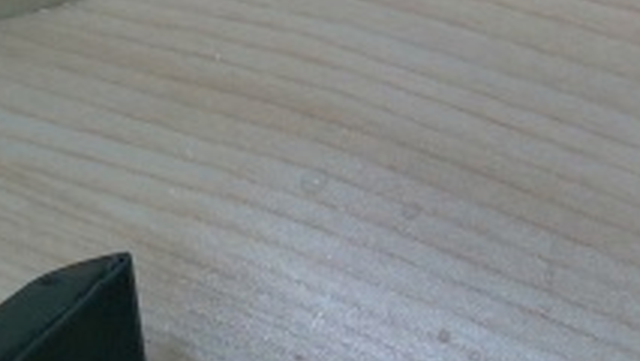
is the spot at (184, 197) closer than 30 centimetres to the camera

Yes

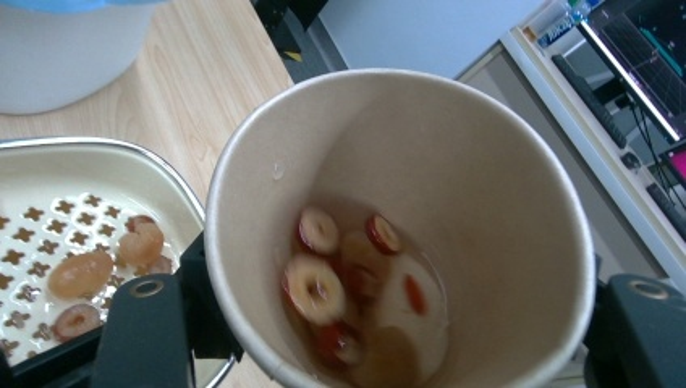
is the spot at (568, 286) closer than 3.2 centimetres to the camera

No

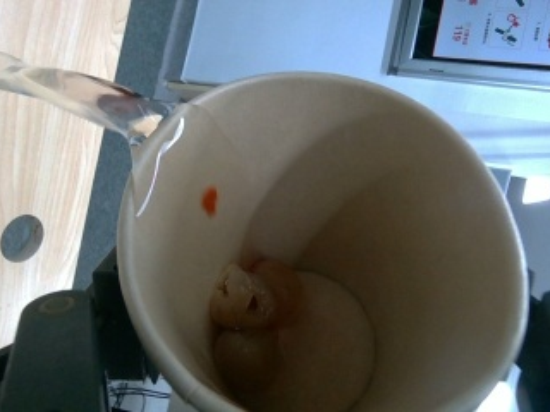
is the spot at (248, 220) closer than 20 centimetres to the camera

Yes

